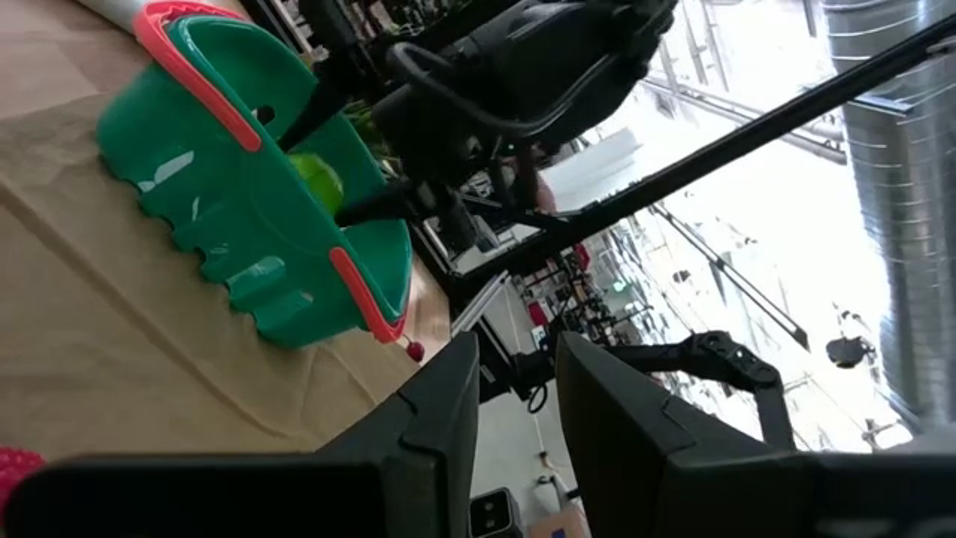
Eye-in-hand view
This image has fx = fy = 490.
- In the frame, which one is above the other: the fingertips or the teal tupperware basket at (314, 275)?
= the teal tupperware basket at (314, 275)
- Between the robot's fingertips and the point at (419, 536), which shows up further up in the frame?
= the robot's fingertips
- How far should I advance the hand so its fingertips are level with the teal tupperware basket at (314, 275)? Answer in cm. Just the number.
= 17.6
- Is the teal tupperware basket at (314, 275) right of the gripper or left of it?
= left
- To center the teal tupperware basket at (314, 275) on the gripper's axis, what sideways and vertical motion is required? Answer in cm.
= 11.1 left / 4.5 down
